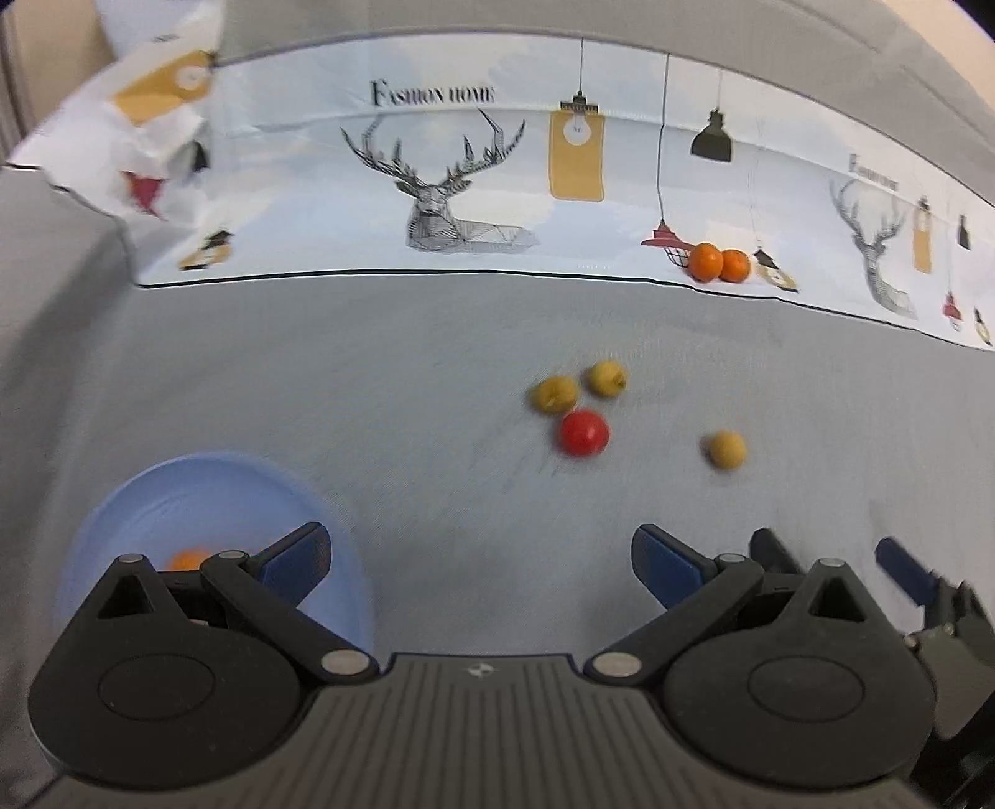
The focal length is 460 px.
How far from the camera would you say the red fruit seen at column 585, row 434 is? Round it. 11 in
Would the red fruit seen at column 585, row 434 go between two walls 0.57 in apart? no
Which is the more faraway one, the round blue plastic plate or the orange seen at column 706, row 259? the orange
